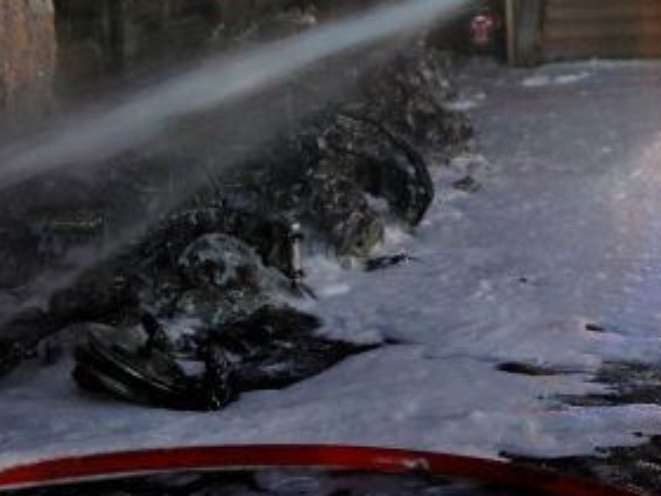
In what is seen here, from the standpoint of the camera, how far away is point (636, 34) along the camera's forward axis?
14.9m

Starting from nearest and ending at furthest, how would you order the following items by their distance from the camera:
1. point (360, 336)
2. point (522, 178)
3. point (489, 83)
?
point (360, 336) → point (522, 178) → point (489, 83)

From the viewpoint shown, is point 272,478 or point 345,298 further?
point 345,298

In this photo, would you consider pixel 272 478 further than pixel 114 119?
No

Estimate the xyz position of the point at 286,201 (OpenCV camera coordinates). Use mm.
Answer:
(-229, -254, 6817)

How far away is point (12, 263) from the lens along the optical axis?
19.6ft

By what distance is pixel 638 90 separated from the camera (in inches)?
490

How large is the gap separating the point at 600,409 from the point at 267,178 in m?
3.22

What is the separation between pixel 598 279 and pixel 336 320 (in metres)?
1.35

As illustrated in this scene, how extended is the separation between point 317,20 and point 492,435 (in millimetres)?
10953

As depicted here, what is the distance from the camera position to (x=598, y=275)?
20.1 ft

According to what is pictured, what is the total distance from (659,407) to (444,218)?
128 inches

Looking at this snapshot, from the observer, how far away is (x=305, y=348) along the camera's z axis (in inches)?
211

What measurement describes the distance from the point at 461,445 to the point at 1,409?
65.8 inches

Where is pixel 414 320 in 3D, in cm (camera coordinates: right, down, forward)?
(39, 33, 565)

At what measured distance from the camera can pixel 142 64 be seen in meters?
10.2

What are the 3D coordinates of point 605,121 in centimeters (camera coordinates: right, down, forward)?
(243, -111, 1068)

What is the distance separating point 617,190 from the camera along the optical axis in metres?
7.96

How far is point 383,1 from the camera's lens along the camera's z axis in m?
17.8

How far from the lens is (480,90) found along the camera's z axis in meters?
13.3

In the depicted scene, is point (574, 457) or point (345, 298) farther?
point (345, 298)

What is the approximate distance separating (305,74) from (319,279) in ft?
14.9

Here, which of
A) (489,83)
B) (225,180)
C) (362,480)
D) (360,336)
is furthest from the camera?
(489,83)
